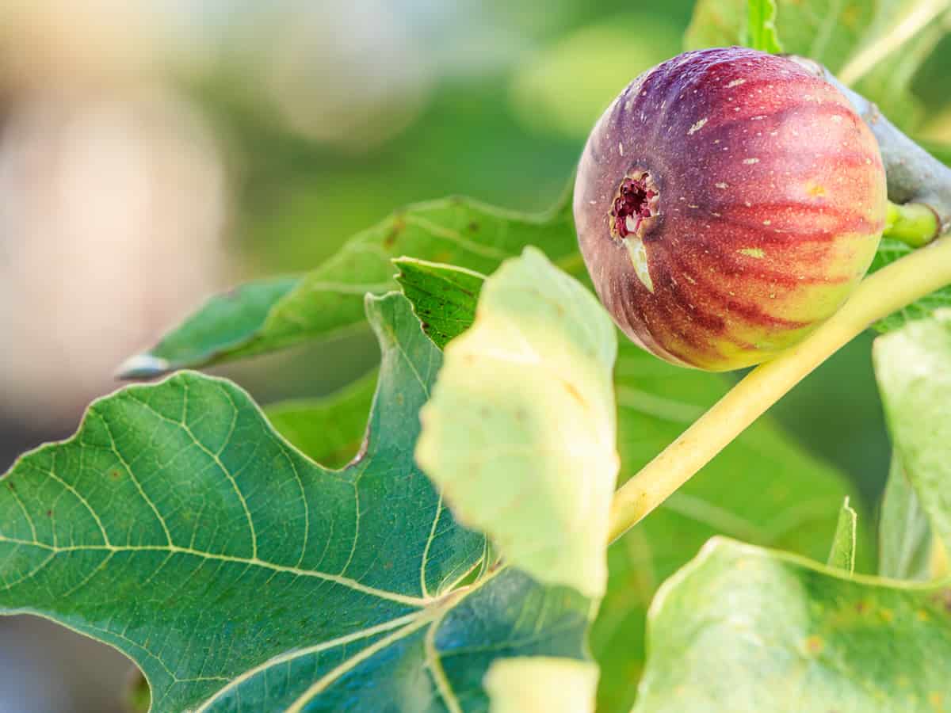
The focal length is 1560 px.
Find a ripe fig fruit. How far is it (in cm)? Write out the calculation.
Position in the image: (727, 207)
Edge pixels: (656, 352), (796, 65)
Size in the image = √((796 − 656)² + (352 − 65)²) = 319 px
Real size ≈ 4.7 cm
Distance = focal length × real size / size in the image = 1560 × 4.7 / 319 = 23.0 cm
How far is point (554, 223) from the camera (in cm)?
32.8
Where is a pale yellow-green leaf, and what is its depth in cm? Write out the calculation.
Position in the image: (531, 422)
Edge pixels: (522, 253), (539, 579)
Size in the image = √((539 − 522)² + (579 − 253)²) = 326 px
Real size ≈ 4.0 cm
Distance = focal length × real size / size in the image = 1560 × 4.0 / 326 = 19.1 cm
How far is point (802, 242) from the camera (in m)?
0.223
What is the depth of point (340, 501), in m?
0.254
